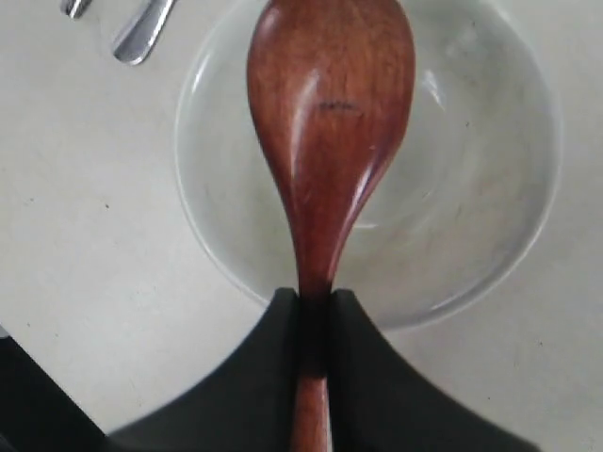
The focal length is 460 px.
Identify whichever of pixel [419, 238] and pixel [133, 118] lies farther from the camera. Pixel [133, 118].
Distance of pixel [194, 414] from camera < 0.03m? No.
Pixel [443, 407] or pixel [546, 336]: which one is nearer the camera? Pixel [443, 407].
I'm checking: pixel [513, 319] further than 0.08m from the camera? Yes.
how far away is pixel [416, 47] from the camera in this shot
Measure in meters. 0.185m.
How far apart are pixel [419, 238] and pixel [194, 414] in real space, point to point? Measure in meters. 0.152m.
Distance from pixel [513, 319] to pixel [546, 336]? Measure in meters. 0.015m.
